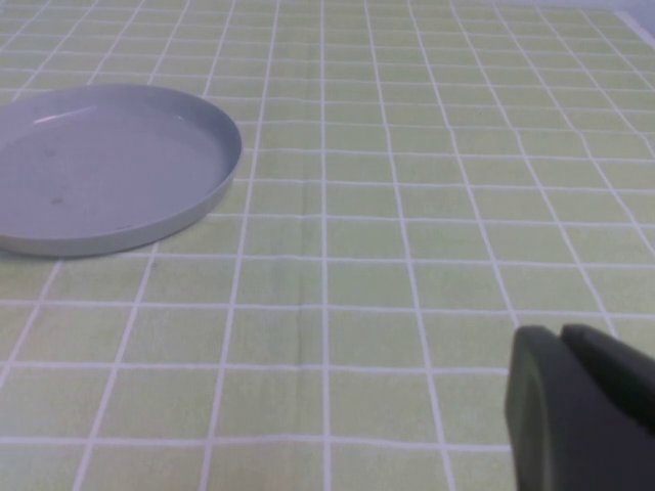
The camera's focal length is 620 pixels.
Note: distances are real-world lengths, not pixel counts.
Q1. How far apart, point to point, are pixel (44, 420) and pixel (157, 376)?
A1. Roughly 0.049 metres in a straight line.

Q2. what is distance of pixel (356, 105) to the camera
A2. Approximately 0.508 metres.

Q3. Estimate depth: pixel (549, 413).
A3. The depth is 0.084 metres.

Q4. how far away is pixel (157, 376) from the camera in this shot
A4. 0.286 metres or so.

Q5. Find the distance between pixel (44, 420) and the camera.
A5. It's 0.266 metres away.

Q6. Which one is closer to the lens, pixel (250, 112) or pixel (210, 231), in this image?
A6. Pretty sure it's pixel (210, 231).

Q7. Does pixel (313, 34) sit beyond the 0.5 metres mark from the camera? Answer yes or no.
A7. yes

